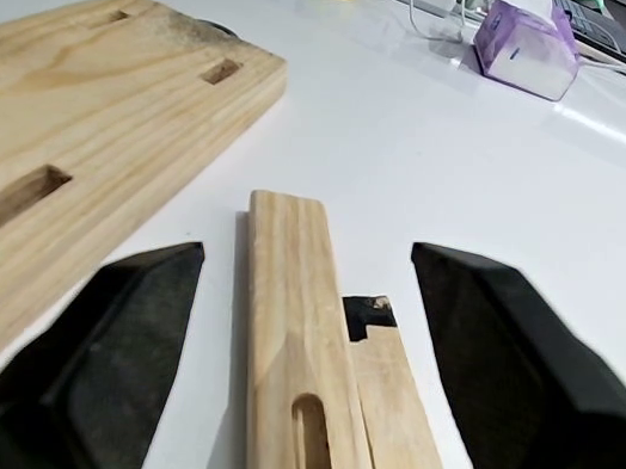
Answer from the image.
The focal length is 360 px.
Between the spot at pixel [473, 218] and the spot at pixel [344, 122], the one that lies farther from the camera is the spot at pixel [344, 122].
As the crow flies, the spot at pixel [335, 204] to the spot at pixel [344, 122] is 0.093 m.
The extra depth of the spot at pixel [188, 12] over the spot at pixel [335, 204] is 0.115 m.
Of the spot at pixel [257, 10] and the spot at pixel [195, 426], the one farther from the camera is the spot at pixel [257, 10].
The distance of the spot at pixel [160, 131] from the spot at pixel [257, 10] is about 0.273 m.
The spot at pixel [473, 218] and the spot at pixel [195, 426] sit about 0.197 m from each other.
The spot at pixel [160, 131] has a depth from the camera of 0.169 m.
